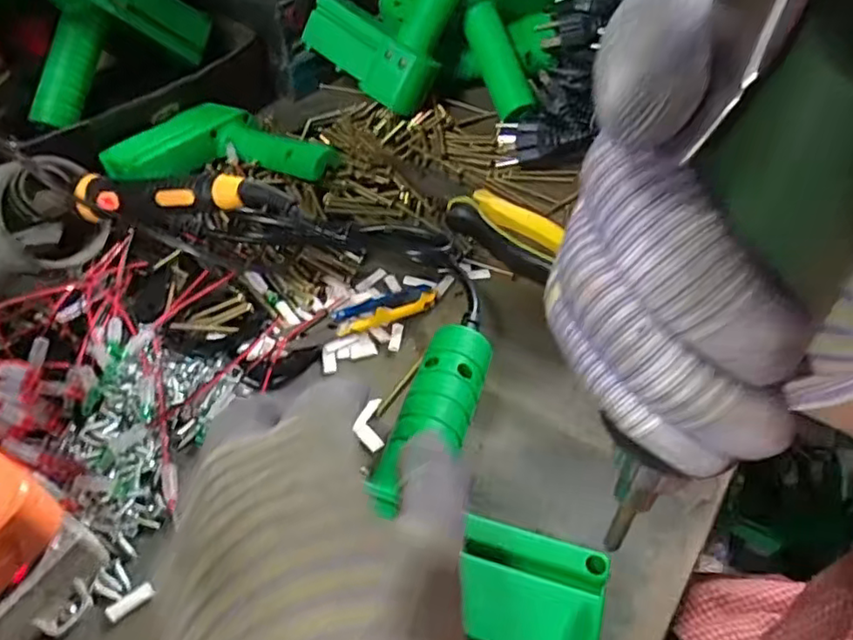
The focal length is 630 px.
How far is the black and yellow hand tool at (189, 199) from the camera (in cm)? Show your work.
Opposite edges: (73, 198), (294, 198)
Actual size parallel to the image plane ≈ 11.2 cm
Size in pixels = 294 - 73 = 221 px
Distance from the camera = focal length · actual size / size in pixels = 630 · 11.2 / 221 = 31.9 cm
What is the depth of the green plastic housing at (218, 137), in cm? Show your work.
Opposite edges: (98, 155), (336, 155)
Actual size parallel to the image plane ≈ 18.3 cm
Size in pixels = 336 - 98 = 238 px
Distance from the camera = focal length · actual size / size in pixels = 630 · 18.3 / 238 = 48.4 cm
